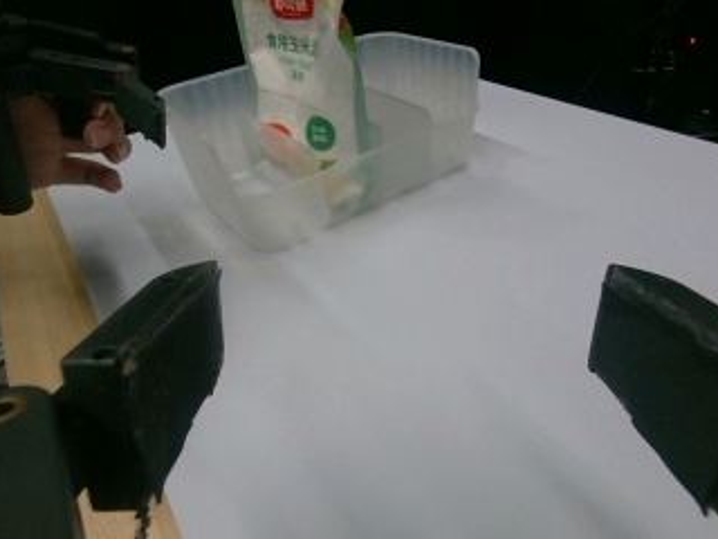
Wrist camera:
Q: Guess how far the pouch seen at 299,77 is from the lens. Use m. Tell me briefly.
A: It's 0.351 metres away.
Q: So which is further, pixel 223,52 or the container seen at 411,124? Tell me briefly.
A: It's pixel 223,52.
Q: Pixel 120,457 further away than pixel 191,506?
A: No.
Q: Which is the more distant of pixel 129,407 and pixel 223,223? Tell me briefly.
A: Pixel 223,223 is more distant.
Q: Less than 0.5 metres between the lens and pixel 647,245?
A: Yes.
Q: What's the depth to pixel 411,52 (m)? Tell me briefly.
A: Depth: 0.450 metres.
Q: Not the pixel distance, the real one: how far is the container seen at 411,124 from the pouch seen at 299,77 (m)? Tell me briefly.
A: Around 0.098 metres.
Q: Find the distance between pixel 223,52 and pixel 129,407. Use m. Tell me briefly.
A: Estimated: 1.359 metres.
